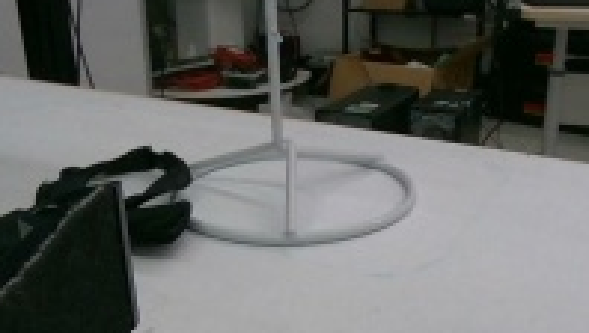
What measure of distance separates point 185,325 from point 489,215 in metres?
0.17

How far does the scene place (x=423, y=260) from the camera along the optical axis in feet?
0.96

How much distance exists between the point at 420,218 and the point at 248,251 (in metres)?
0.09

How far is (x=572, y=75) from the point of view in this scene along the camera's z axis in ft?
5.83

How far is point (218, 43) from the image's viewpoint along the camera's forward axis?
328.6cm

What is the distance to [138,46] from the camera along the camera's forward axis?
269.2cm

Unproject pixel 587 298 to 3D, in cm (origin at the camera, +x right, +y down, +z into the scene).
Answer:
(12.0, 5.4, 25.4)

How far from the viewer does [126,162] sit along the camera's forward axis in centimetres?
40.4

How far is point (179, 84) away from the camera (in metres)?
3.06

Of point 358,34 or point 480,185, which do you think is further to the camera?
point 358,34

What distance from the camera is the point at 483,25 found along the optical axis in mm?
3004

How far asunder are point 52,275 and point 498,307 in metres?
0.21

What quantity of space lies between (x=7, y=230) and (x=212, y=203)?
0.10m

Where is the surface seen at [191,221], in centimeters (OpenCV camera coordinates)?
(-5.1, 2.8, 33.2)

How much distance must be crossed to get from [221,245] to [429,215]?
4.34 inches

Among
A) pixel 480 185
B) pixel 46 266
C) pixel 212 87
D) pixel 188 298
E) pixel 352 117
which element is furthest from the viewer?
pixel 212 87

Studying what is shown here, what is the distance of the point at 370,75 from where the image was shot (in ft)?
8.94

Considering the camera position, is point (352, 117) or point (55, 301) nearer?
point (55, 301)

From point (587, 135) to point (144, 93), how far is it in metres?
1.89

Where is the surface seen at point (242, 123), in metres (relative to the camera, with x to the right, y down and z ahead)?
(-0.040, -0.034, 0.520)

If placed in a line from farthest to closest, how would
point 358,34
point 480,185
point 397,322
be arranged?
point 358,34, point 480,185, point 397,322

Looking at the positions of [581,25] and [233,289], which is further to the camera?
[581,25]

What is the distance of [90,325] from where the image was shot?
8.3cm
